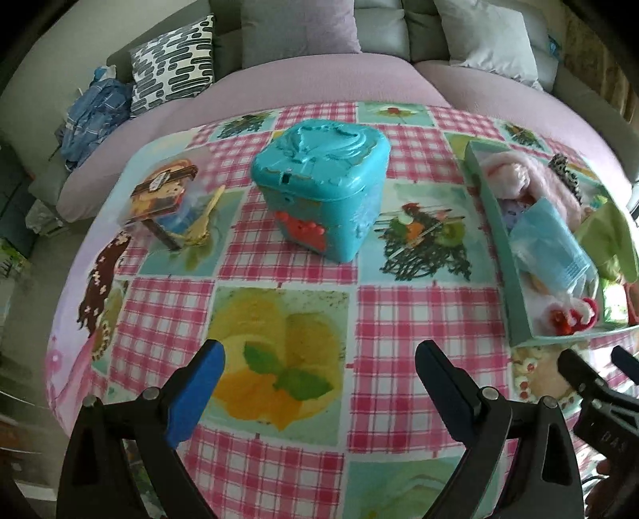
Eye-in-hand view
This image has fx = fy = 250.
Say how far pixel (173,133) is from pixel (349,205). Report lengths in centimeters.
That's roughly 55.8 centimeters.
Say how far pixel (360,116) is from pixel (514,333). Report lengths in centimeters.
That's roughly 33.6 centimeters.
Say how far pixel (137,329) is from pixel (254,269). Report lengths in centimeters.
That's roughly 14.0 centimeters.
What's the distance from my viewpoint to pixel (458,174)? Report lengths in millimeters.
Estimated at 230 millimeters.
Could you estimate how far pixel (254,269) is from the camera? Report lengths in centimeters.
The camera is 20.7 centimeters from pixel (254,269).
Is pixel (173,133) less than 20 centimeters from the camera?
No
